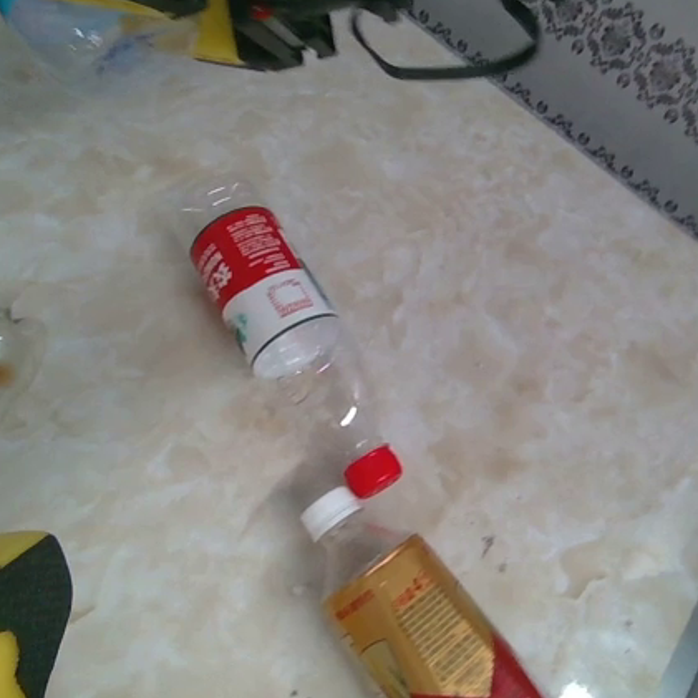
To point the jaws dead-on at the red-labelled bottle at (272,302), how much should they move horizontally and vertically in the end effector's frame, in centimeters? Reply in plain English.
Move 6.9 centimetres to the left and 8.0 centimetres down.

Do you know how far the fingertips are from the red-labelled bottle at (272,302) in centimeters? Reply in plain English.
I estimate 30.1 centimetres.

